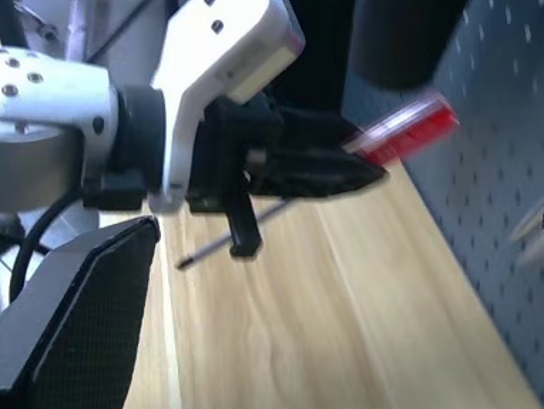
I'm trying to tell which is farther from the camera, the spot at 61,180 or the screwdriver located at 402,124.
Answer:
screwdriver located at 402,124
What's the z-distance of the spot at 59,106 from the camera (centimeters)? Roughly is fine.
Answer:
23
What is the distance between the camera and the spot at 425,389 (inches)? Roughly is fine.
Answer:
15
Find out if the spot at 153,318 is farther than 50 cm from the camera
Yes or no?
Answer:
no
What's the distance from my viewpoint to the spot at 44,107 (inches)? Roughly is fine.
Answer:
9
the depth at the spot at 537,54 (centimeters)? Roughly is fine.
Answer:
32
